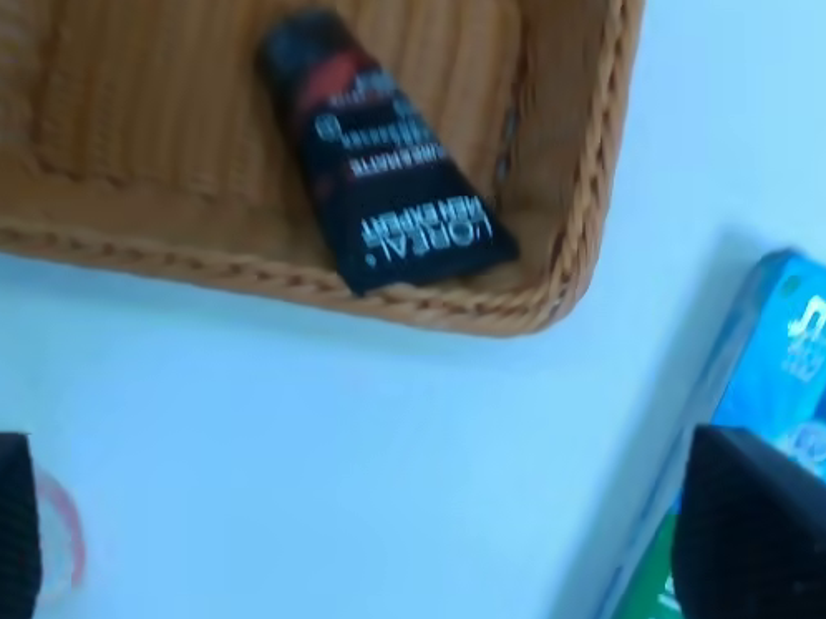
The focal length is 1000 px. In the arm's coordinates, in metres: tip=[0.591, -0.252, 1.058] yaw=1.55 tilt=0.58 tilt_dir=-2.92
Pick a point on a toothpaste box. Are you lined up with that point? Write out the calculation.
Toothpaste box: pixel (788, 355)
Going straight down, the gripper lands at: (462, 446)
Offset right in the image ≈ 0.125 m
Offset up in the image ≈ 0.035 m
Image right, in the arm's axes = (cos(yaw), sin(yaw)) = (cos(1.55), sin(1.55)) = (0.021, 1.000)
Image up, in the arm's axes = (-sin(yaw), cos(yaw)) = (-1.000, 0.021)
Move = offset right × image right + offset up × image up = 0.125 × (0.021, 1.000) + 0.035 × (-1.000, 0.021) = (-0.032, 0.126) m
Target = tip + move = (0.591, -0.252) + (-0.032, 0.126) = (0.559, -0.126) m
Distance to move = √((-0.032)² + 0.126²) = 0.130 m
Lined up (within 0.02 m)? 0.130 ≥ 0.02, so no
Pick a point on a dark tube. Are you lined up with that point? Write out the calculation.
Dark tube: pixel (400, 216)
Going straight down, the gripper lands at: (462, 446)
Offset right in the image ≈ -0.017 m
Offset up in the image ≈ 0.086 m
Image right, in the arm's axes = (cos(yaw), sin(yaw)) = (cos(1.55), sin(1.55)) = (0.021, 1.000)
Image up, in the arm's axes = (-sin(yaw), cos(yaw)) = (-1.000, 0.021)
Move = offset right × image right + offset up × image up = -0.017 × (0.021, 1.000) + 0.086 × (-1.000, 0.021) = (-0.086, -0.015) m
Target = tip + move = (0.591, -0.252) + (-0.086, -0.015) = (0.505, -0.267) m
Distance to move = √((-0.086)² + (-0.015)²) = 0.087 m
Lined up (within 0.02 m)? 0.087 ≥ 0.02, so no
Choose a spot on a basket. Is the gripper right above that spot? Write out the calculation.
Basket: pixel (68, 108)
Going straight down, the gripper lands at: (462, 446)
Offset right in the image ≈ -0.173 m
Offset up in the image ≈ 0.154 m
Image right, in the arm's axes = (cos(yaw), sin(yaw)) = (cos(1.55), sin(1.55)) = (0.021, 1.000)
Image up, in the arm's axes = (-sin(yaw), cos(yaw)) = (-1.000, 0.021)
Move = offset right × image right + offset up × image up = -0.173 × (0.021, 1.000) + 0.154 × (-1.000, 0.021) = (-0.158, -0.170) m
Target = tip + move = (0.591, -0.252) + (-0.158, -0.170) = (0.433, -0.422) m
Distance to move = √((-0.158)² + (-0.170)²) = 0.232 m
Lined up (within 0.02 m)? 0.232 ≥ 0.02, so no
